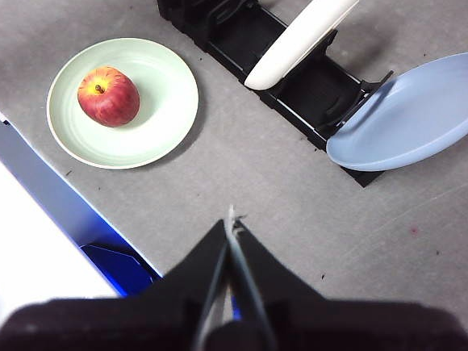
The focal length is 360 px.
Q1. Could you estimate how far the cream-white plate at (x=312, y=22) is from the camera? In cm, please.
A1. Around 35cm

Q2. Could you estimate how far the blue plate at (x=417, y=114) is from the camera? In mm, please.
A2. Around 431mm

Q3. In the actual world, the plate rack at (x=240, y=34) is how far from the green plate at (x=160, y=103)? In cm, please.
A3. Around 17cm

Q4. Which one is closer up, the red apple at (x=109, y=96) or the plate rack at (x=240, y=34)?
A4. The red apple

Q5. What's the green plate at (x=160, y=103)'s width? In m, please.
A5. Around 0.20m

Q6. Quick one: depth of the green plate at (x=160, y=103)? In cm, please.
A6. Around 51cm

